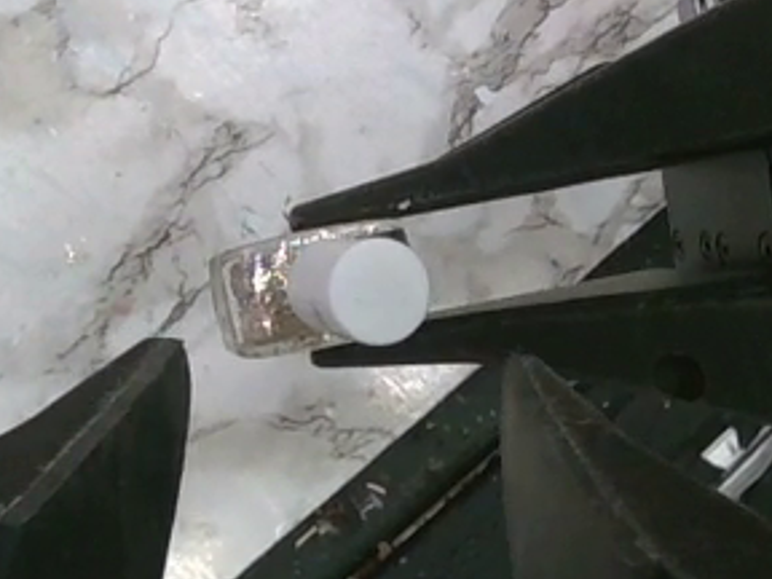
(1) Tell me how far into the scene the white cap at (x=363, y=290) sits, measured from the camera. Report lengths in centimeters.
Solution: 14.9cm.
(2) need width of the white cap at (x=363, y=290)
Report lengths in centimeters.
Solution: 1.4cm.
